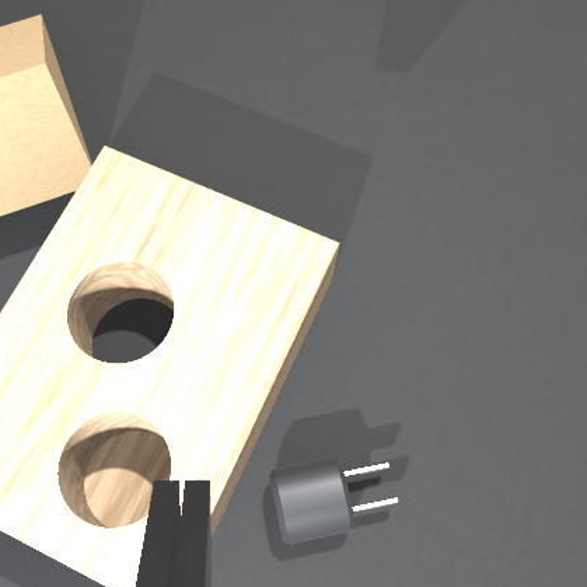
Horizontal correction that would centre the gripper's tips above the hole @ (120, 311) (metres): 0.088 metres
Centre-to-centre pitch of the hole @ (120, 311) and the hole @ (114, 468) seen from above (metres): 0.056 metres
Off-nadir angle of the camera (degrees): 21 degrees
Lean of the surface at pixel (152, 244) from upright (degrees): 90 degrees
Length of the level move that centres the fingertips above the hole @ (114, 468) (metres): 0.043 metres
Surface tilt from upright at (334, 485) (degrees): 85 degrees
